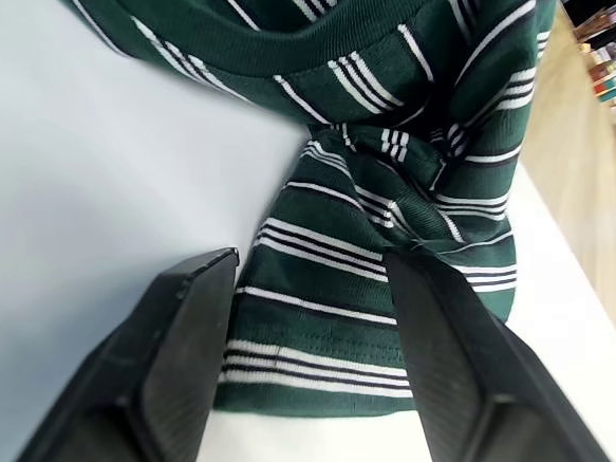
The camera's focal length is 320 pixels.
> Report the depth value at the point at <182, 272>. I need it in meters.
It's 0.072 m away.
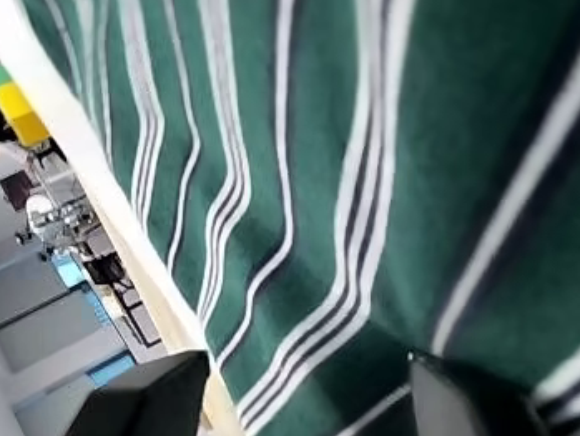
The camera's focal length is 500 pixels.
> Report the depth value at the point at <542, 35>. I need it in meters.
It's 0.070 m away.
